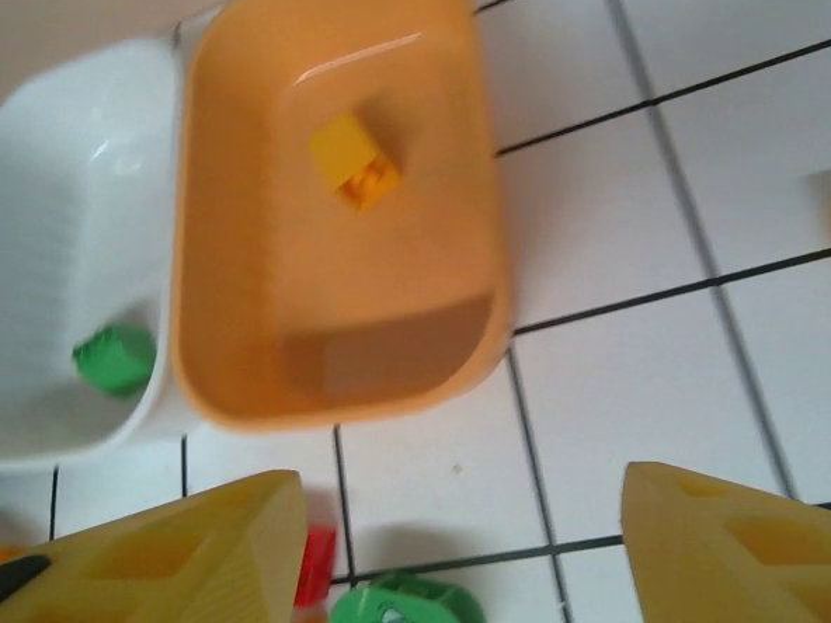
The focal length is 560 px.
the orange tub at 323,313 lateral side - Left.
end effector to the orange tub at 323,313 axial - 20.4 cm.
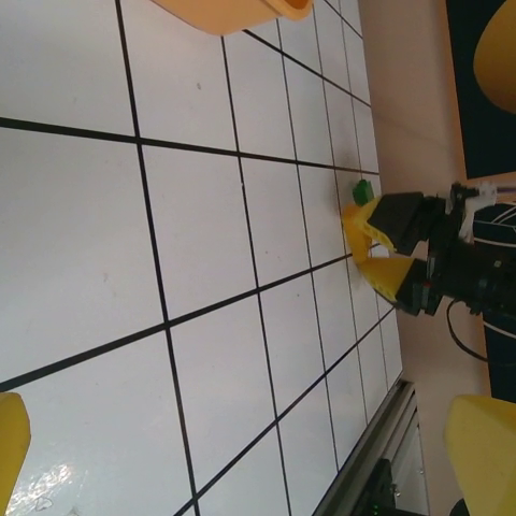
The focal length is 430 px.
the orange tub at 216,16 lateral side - Left.
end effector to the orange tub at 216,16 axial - 22.3 cm.
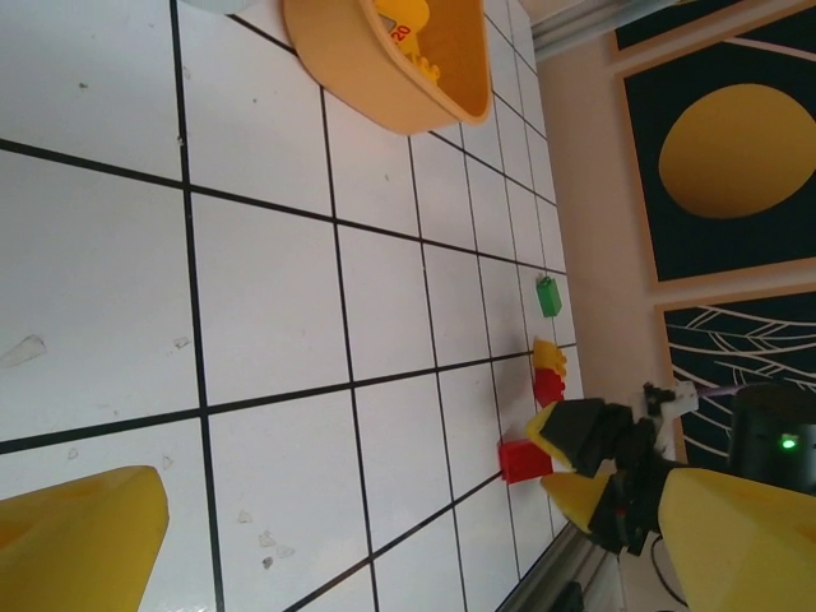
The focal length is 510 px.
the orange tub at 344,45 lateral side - Left.
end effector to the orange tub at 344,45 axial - 24.3 cm.
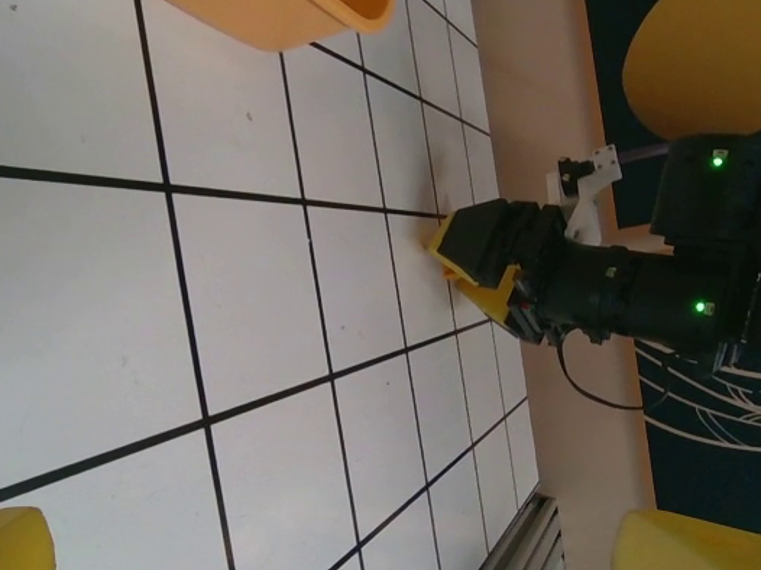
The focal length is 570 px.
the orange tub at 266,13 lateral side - Left.
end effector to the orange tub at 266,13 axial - 21.8 cm.
